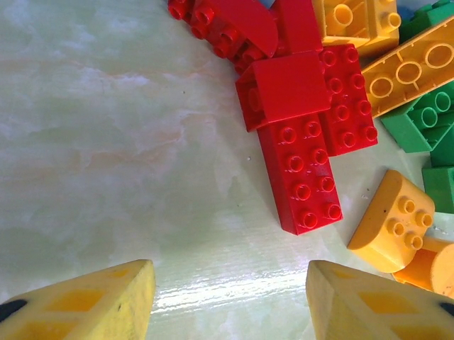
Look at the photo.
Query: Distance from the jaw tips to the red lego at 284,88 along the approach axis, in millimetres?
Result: Looks like 76mm.
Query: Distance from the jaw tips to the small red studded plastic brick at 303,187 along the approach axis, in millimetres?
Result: Looks like 62mm.
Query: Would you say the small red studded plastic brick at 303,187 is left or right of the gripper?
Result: Right.
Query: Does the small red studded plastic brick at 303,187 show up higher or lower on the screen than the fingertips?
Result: In the image, the small red studded plastic brick at 303,187 appears higher than the fingertips.
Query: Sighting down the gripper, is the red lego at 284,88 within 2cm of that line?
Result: No.
